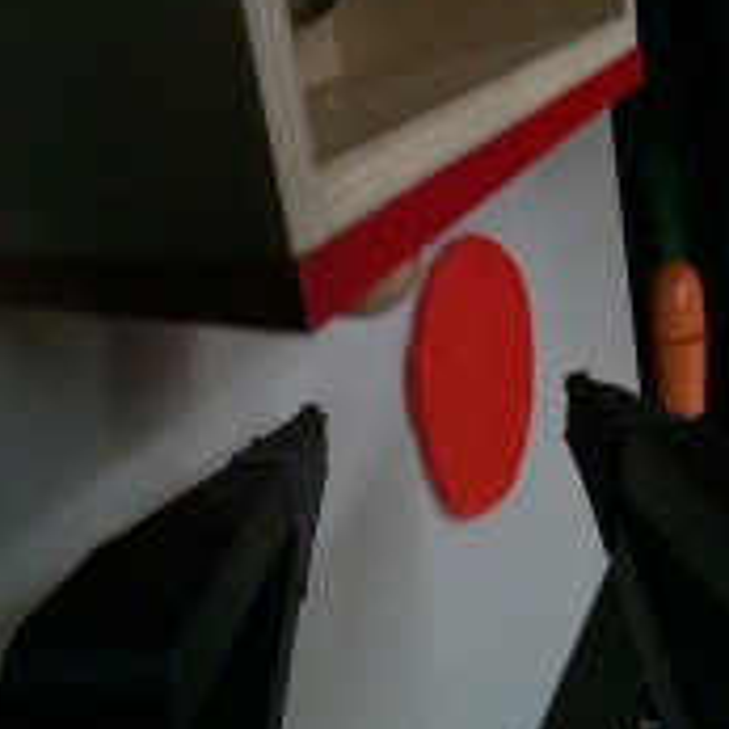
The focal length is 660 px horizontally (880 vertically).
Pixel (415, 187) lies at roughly 79 millimeters from the camera.
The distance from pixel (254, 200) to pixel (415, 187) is 21 millimeters.
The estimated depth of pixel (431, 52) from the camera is 140 millimeters.
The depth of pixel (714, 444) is 100 millimeters.
